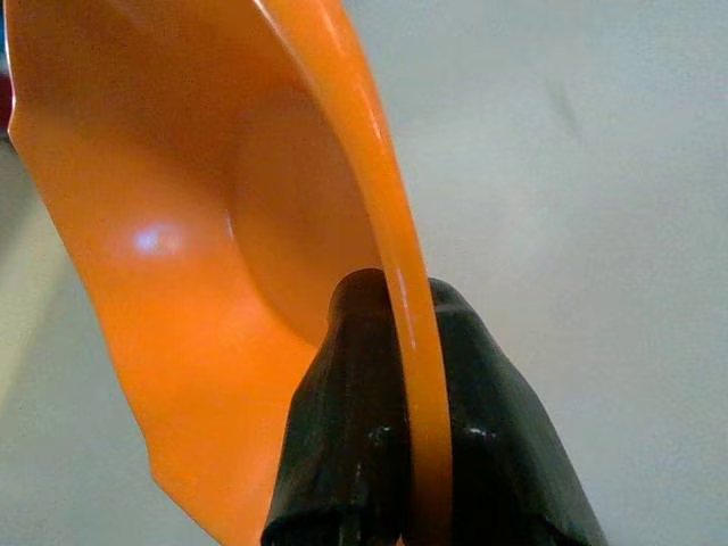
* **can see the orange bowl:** true
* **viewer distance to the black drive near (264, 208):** no black drive in this image
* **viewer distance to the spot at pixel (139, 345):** 190mm
